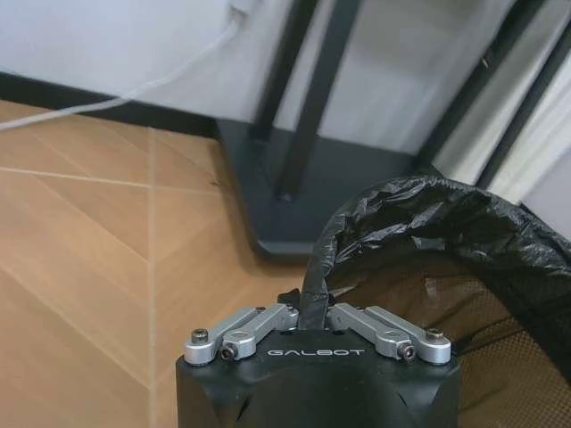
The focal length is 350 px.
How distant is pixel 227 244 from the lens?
25.73 inches

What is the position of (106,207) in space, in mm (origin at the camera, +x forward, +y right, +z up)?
(610, -314, 22)

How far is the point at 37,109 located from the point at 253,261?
567 millimetres

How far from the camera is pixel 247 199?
623 mm

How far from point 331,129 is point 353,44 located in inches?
9.10

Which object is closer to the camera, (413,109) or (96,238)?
(96,238)

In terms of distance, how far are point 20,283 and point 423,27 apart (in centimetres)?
97.3

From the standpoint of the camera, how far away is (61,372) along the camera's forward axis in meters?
0.400

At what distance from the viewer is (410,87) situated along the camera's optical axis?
0.975m

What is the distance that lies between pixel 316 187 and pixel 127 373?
1.582ft

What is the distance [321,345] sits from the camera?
0.508 ft

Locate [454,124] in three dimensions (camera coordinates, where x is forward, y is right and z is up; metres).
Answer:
(0.957, 0.457, 0.262)

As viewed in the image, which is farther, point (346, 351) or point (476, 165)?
point (476, 165)

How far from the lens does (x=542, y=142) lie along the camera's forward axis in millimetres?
1053

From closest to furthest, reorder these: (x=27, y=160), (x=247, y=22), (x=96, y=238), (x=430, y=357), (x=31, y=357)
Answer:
1. (x=430, y=357)
2. (x=31, y=357)
3. (x=96, y=238)
4. (x=27, y=160)
5. (x=247, y=22)

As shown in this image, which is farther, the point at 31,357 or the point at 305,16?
the point at 305,16

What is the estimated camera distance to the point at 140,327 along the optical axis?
1.554 feet

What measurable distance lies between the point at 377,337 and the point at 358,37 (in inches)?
33.65

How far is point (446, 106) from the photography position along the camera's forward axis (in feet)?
3.403

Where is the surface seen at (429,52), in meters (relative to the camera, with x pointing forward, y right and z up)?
(0.914, 0.372, 0.440)

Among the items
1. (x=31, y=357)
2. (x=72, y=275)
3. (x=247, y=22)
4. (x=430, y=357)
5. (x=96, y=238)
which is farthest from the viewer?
(x=247, y=22)

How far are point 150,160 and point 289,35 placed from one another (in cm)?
38.4

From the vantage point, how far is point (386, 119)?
103.0 cm
